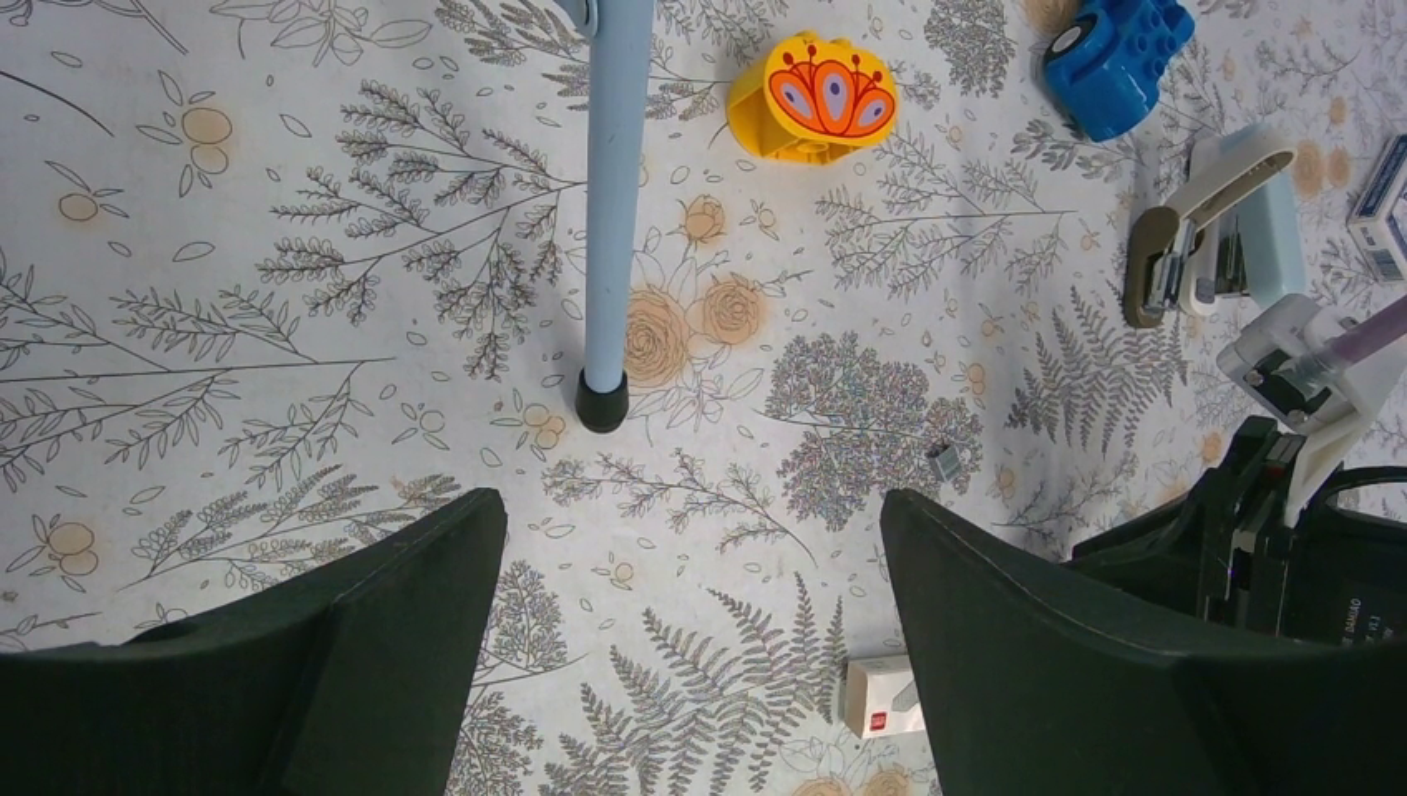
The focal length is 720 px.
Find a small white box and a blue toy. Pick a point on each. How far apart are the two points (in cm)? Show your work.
Small white box: pixel (881, 689), depth: about 32.5 cm
Blue toy: pixel (1120, 42), depth: about 34.3 cm
Difference in the image plane: about 33.0 cm
Depth difference = 34.3 - 32.5 = 1.8 cm
Distance = sqrt(difference in the image plane^2 + depth difference^2) = sqrt(33.0^2 + 1.8^2) = 33.0 cm
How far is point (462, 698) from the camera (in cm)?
12.2
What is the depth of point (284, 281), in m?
0.230
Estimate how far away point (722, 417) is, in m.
0.301
